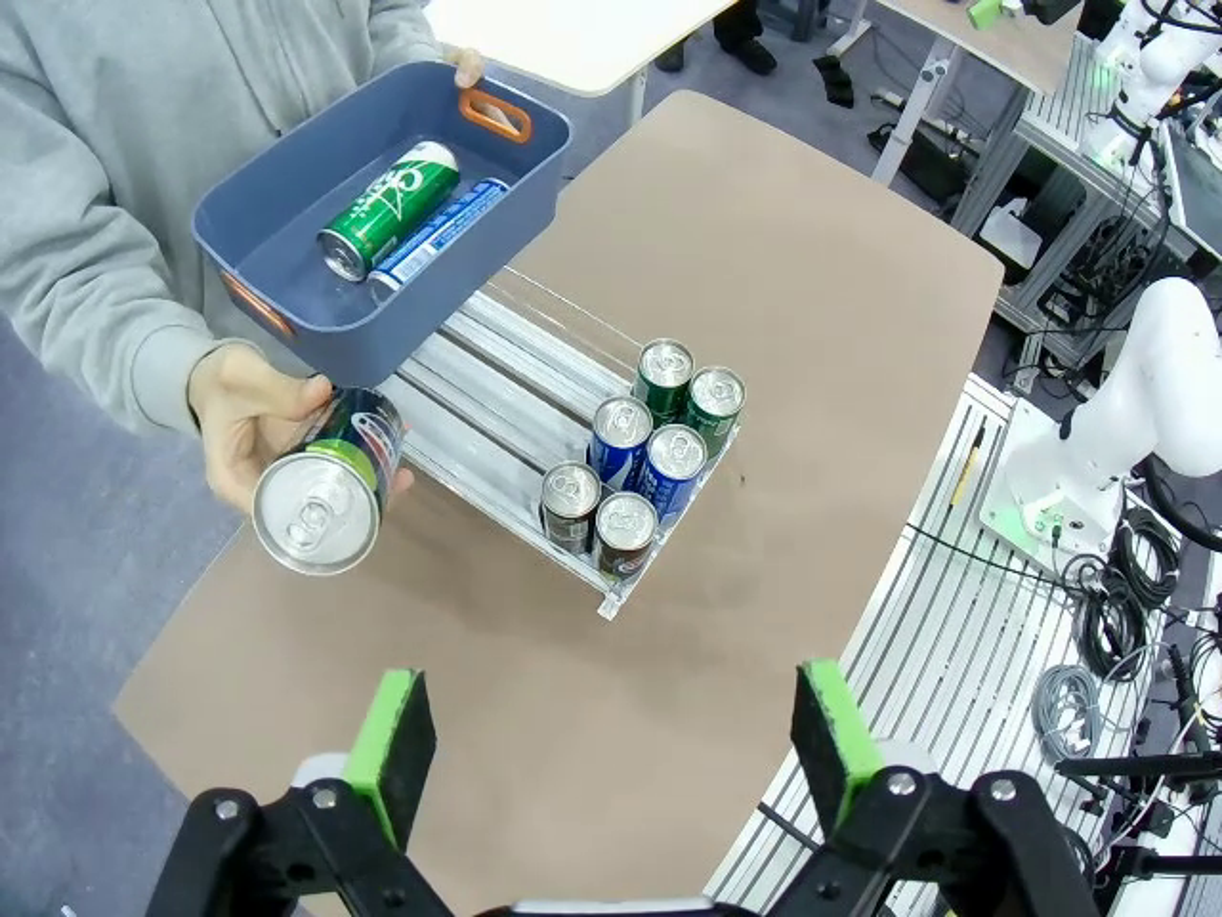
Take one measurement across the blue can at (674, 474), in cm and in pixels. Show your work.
Actual size ≈ 4.7 cm
Endpoints: (646, 461), (696, 485)
Size in the image = √((696 - 646)² + (485 - 461)²) = 55 px
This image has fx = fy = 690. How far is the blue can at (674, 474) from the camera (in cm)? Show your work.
Distance = focal length × actual size / size in the image = 690 × 4.7 / 55 = 59.0 cm
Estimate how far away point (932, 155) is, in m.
2.29
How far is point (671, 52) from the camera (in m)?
2.40
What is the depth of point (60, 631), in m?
1.38
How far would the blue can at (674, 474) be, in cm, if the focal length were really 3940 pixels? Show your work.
Distance = focal length × actual size / size in the image = 3940 × 4.7 / 55 = 336.7 cm
